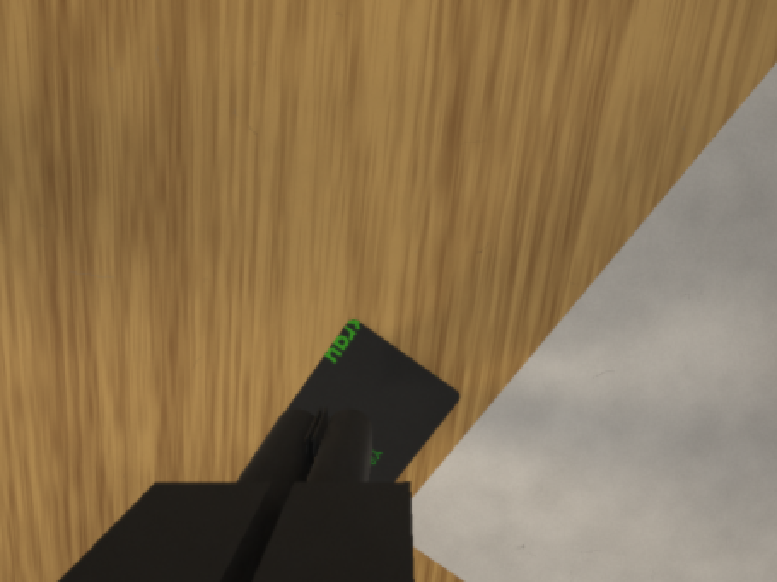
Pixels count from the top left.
- what correction lines the end effector up with the card at <381, 393>? horizontal and vertical
Measure in inches.
- 0.6 in right; 0.0 in up
- What is the forward (approach-axis) distance from the jaw tips to the card at <381, 393> (inches)?
- ~1.3 in
